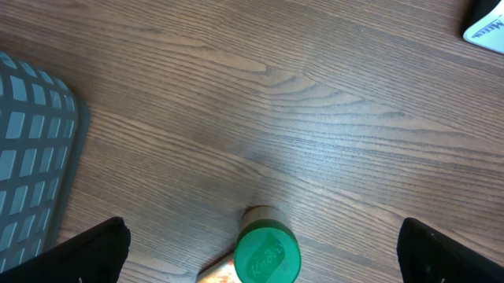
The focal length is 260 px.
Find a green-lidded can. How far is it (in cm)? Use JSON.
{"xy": [266, 251], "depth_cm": 24.3}
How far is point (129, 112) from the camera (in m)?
0.332
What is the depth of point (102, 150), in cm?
33.3
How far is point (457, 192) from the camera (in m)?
0.322
